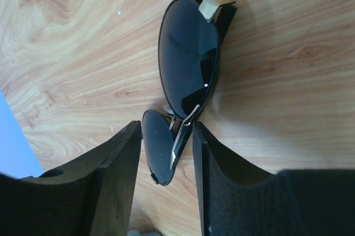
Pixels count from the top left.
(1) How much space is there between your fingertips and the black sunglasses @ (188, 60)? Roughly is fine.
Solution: Distance is 0.05 meters.
